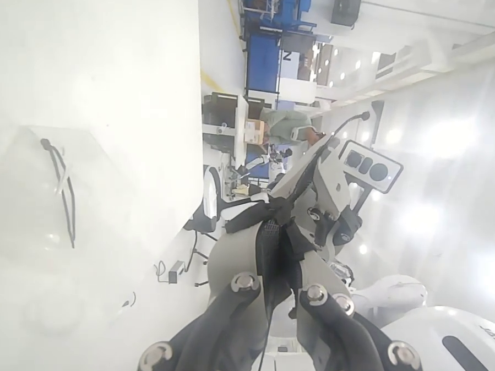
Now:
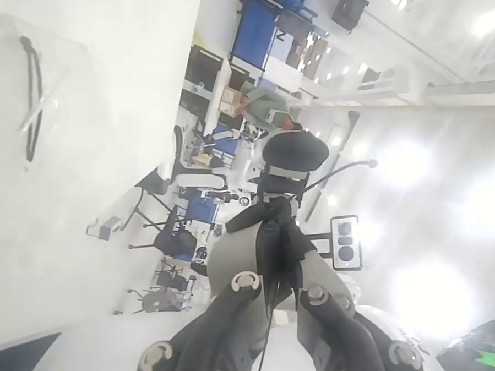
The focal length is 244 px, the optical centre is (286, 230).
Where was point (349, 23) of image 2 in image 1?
[350, 20]
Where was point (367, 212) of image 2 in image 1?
[418, 200]
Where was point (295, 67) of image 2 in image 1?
[307, 79]
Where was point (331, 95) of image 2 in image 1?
[349, 93]
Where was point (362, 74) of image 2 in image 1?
[376, 61]
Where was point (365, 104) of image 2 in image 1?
[388, 90]
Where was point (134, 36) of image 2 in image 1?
[144, 104]
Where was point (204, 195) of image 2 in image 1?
hidden
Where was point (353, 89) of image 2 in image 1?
[370, 80]
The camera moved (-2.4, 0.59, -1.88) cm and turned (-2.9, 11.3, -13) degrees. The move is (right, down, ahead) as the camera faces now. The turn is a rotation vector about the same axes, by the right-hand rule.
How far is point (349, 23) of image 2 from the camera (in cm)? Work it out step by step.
Match in image 1: (350, 20)
Lens distortion: small
With the camera's turn undone = (350, 20) rotated by (2.9, -11.3, 13) degrees = (349, 24)
Disparity in y = 24 - 23 = 1 px, too small to triangulate
Depth ≈ 455.0 cm
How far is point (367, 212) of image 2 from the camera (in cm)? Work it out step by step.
Match in image 1: (418, 200)
Lens distortion: small
With the camera's turn undone = (418, 200) rotated by (2.9, -11.3, 13) degrees = (366, 213)
Disparity in x = 366 - 367 = -1 px, too small to triangulate
Depth ≈ 560.4 cm
